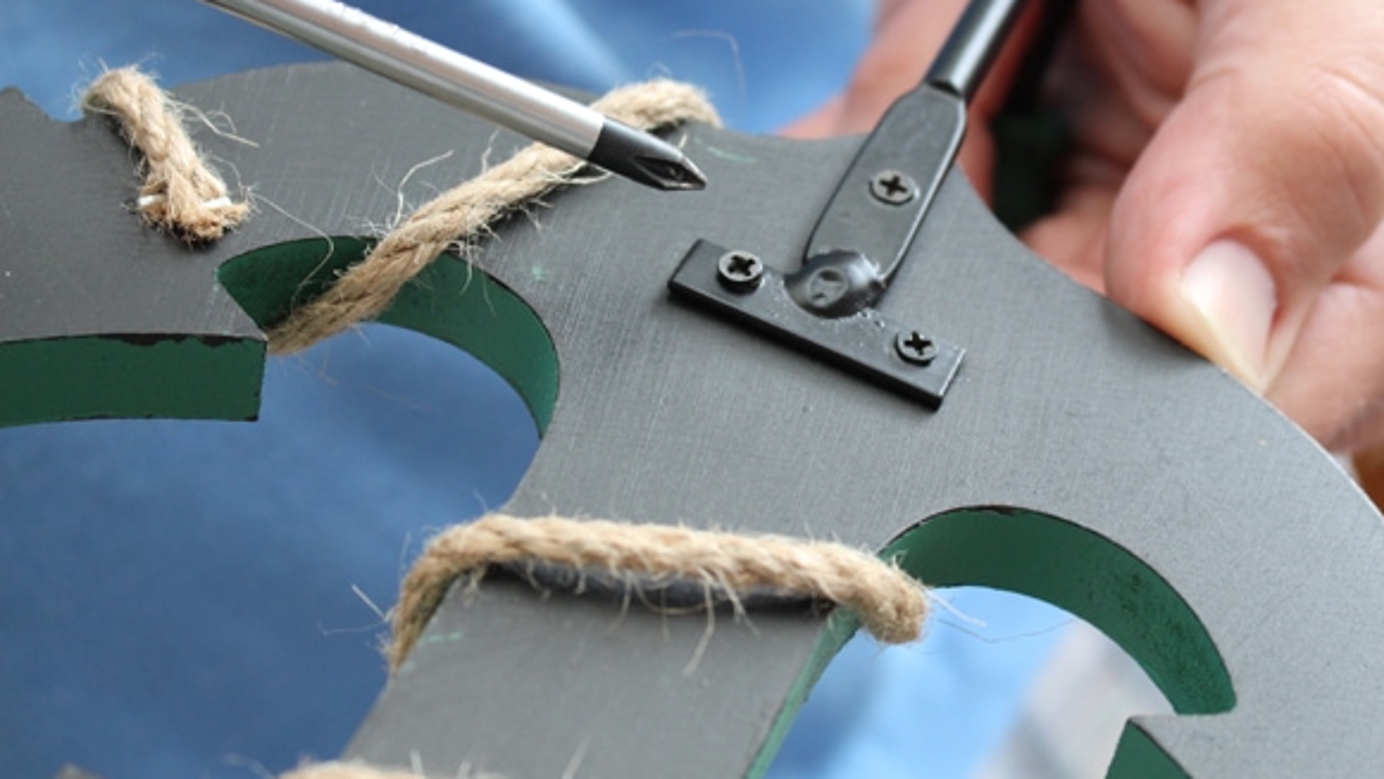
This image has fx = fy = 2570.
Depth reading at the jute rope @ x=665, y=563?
Approx. 0.274 metres.
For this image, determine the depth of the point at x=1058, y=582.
Approx. 0.297 metres.
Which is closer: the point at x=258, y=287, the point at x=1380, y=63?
The point at x=258, y=287.
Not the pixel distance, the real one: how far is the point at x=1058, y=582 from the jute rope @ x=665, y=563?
Approx. 0.050 metres.
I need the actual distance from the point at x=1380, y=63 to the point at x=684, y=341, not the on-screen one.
Approx. 0.115 metres.
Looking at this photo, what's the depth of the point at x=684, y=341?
Approx. 0.298 metres.
